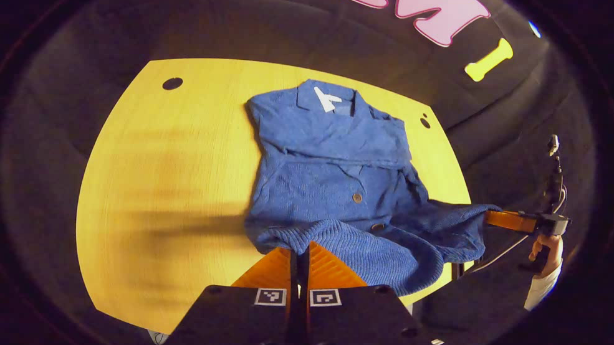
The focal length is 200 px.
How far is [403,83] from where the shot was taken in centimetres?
59.3

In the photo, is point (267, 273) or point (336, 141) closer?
point (267, 273)

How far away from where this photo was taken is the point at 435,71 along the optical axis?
0.492 m

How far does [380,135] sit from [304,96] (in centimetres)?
23.0

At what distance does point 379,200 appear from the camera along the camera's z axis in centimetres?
41.0

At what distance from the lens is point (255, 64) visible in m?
0.482

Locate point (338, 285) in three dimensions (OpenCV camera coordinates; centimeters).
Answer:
(1.7, 6.7, 8.7)

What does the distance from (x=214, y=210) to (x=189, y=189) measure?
6.3 centimetres

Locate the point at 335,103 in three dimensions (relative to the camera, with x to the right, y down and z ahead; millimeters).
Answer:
(80, -214, 512)

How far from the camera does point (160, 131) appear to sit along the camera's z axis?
331 mm

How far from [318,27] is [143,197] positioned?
1.838 feet

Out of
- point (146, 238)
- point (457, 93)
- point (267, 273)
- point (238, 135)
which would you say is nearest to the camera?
point (267, 273)

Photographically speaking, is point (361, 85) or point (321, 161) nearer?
point (321, 161)

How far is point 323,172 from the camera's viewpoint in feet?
1.302

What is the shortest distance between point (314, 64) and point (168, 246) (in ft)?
2.060

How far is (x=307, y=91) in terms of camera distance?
0.494 meters

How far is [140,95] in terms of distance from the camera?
1.121ft
